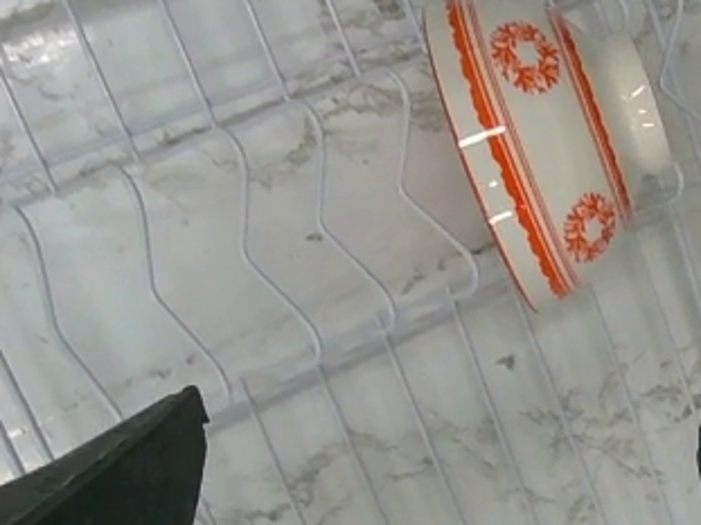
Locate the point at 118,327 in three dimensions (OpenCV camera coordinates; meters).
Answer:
(-0.089, 0.026, 0.356)

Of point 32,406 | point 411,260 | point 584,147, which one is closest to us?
point 584,147

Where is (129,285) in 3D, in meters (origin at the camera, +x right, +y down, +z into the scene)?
(-0.085, 0.009, 0.357)

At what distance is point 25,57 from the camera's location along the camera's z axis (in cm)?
34.8

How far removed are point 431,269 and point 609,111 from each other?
0.432 ft

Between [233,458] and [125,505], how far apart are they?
25.1 cm

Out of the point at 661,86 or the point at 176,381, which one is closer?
the point at 176,381

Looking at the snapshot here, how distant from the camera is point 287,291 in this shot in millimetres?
369

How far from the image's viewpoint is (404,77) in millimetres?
377

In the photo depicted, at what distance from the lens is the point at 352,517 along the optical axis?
0.375 metres

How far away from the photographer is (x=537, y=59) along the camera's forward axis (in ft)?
0.851

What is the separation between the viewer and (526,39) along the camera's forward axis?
0.862ft

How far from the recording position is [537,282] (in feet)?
0.896

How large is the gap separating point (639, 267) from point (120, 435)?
1.049 feet

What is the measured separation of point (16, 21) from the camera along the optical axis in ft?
1.139

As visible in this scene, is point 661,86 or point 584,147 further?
point 661,86

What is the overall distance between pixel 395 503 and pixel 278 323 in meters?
0.094

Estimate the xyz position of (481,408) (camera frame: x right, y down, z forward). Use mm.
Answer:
(58, 65, 386)

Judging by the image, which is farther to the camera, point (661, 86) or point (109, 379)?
point (661, 86)

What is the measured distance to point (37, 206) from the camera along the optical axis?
34.9 centimetres

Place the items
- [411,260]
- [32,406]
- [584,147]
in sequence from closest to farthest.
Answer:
[584,147] → [32,406] → [411,260]

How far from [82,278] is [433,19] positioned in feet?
0.560

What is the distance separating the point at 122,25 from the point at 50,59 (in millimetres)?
30
